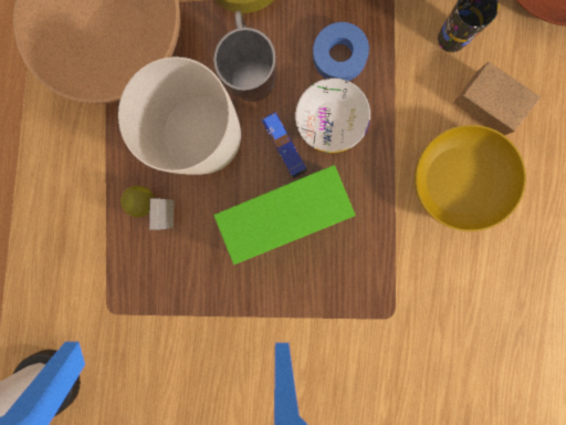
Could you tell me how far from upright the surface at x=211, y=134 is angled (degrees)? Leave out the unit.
90
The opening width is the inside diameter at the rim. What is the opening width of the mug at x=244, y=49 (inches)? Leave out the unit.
2.7
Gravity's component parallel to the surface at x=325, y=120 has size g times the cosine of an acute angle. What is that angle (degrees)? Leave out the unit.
90
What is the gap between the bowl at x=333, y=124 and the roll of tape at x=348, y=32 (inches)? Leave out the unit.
0.4
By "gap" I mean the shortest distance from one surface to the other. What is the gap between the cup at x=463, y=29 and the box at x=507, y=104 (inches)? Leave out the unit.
1.3
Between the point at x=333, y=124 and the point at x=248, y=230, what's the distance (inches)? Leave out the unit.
7.2
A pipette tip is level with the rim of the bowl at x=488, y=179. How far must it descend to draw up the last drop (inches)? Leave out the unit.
1.2
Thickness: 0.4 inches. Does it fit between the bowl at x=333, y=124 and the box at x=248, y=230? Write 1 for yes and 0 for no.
1
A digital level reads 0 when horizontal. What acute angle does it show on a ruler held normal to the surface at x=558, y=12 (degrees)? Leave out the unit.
72
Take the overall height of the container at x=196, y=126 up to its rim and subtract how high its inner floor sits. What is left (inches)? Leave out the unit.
4.0
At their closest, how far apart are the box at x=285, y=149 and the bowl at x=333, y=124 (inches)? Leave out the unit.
0.6
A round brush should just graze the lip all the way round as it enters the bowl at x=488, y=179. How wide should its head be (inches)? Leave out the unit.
4.9
